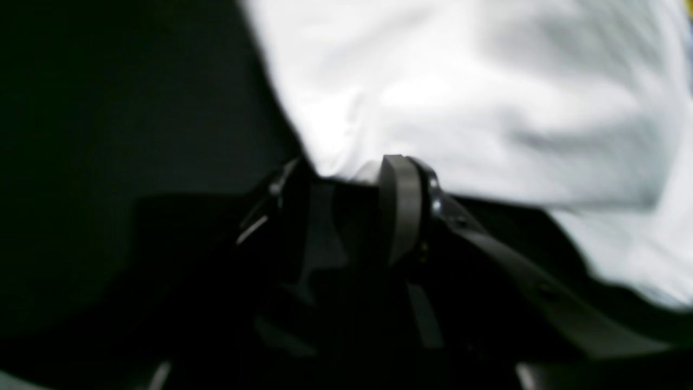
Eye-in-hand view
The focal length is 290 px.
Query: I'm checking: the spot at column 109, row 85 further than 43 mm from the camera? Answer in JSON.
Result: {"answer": true}
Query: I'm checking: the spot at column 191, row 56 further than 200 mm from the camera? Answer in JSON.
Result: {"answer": false}
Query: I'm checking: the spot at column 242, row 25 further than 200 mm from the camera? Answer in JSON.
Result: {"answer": false}
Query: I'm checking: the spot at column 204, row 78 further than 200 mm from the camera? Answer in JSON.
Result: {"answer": false}
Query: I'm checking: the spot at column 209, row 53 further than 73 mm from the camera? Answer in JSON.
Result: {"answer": true}
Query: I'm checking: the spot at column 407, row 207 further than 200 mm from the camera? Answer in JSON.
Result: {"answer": false}
